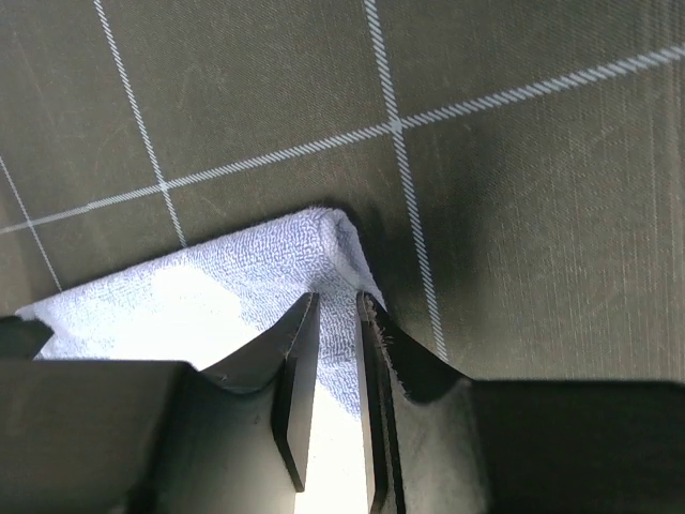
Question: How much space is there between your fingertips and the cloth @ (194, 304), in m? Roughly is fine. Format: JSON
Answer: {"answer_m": 0.07}

